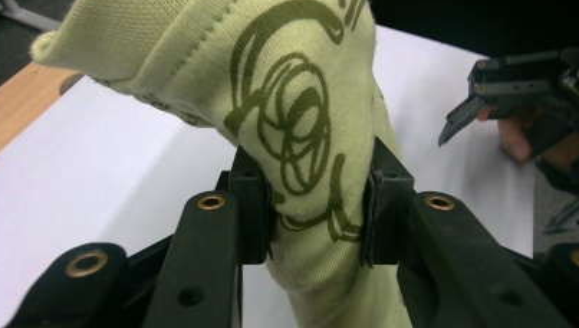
[request] Which has more distance from the camera: the surface at column 7, row 58 or the surface at column 181, row 258?
[reply] The surface at column 7, row 58.
[request] Please report the distance between the lens and the surface at column 423, row 209. In millimetres, please.
[reply] Roughly 74 millimeters.
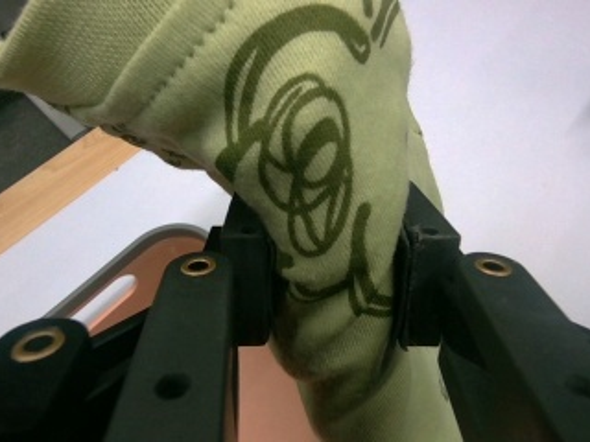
[request] Which has more distance from the camera: the surface at column 589, row 221 or the surface at column 364, row 413?
[reply] The surface at column 589, row 221.
[request] Please report the distance between the lens and the surface at column 185, row 317. In millimetres, please.
[reply] Roughly 64 millimeters.
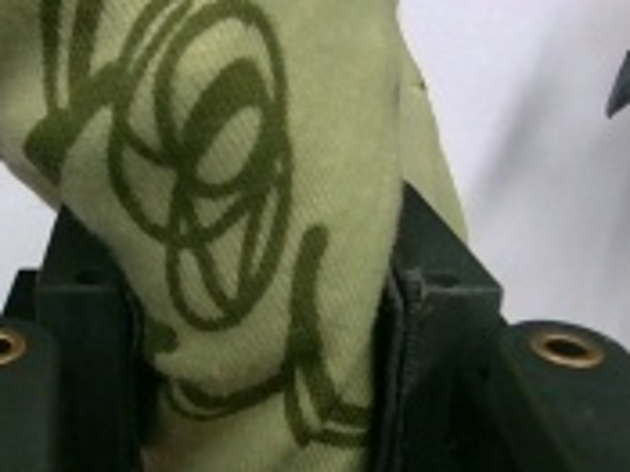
[request] Which has more distance from the camera: the surface at column 552, row 45 or the surface at column 286, row 192?
[reply] The surface at column 552, row 45.
[request] Please report the distance between the lens and the surface at column 264, row 383. In millimetres, please.
[reply] Roughly 81 millimeters.
